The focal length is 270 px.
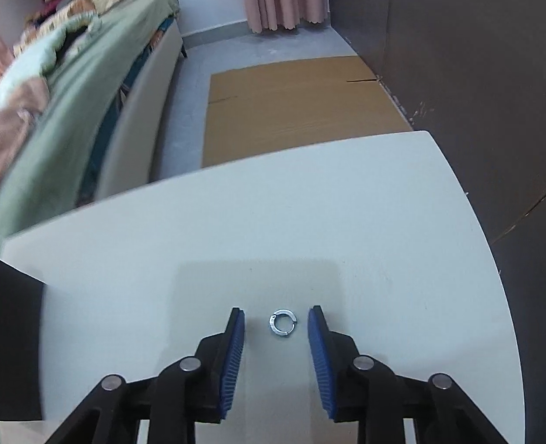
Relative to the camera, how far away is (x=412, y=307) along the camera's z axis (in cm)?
12.1

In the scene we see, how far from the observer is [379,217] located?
0.483 ft

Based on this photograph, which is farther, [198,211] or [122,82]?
[122,82]

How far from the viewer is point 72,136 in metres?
0.363

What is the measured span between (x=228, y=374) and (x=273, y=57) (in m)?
1.333

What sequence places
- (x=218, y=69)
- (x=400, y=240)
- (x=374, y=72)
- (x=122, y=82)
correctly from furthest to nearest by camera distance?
(x=218, y=69)
(x=374, y=72)
(x=122, y=82)
(x=400, y=240)

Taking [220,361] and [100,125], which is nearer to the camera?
[220,361]

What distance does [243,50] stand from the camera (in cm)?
119.1

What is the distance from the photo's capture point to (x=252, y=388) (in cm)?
11.5

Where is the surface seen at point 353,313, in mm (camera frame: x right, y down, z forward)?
(41, 46, 125)

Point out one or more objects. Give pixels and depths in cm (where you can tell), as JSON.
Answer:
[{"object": "small ring", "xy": [283, 322]}, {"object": "white table", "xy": [361, 216], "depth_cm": 15.0}]

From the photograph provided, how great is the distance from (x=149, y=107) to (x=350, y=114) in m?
0.659

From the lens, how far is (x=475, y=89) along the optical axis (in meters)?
0.424

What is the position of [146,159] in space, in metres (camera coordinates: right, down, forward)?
(-0.351, -0.181, 0.676)

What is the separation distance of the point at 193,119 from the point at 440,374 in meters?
1.040

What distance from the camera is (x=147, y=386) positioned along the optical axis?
0.224ft

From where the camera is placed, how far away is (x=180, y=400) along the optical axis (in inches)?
2.31

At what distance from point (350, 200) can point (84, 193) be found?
463 millimetres
